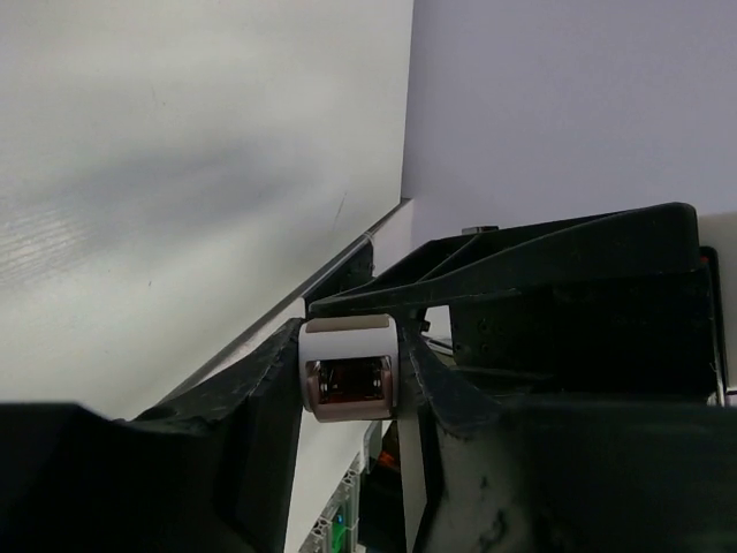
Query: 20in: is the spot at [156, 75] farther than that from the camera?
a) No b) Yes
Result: a
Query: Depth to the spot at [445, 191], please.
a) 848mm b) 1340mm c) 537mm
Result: a
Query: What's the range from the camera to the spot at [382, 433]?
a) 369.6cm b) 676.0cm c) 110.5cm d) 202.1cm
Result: c
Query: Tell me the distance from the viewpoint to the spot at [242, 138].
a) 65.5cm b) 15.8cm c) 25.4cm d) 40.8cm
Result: d
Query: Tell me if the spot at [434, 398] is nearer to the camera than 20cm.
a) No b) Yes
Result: b
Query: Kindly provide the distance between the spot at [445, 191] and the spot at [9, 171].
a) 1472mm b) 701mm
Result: b
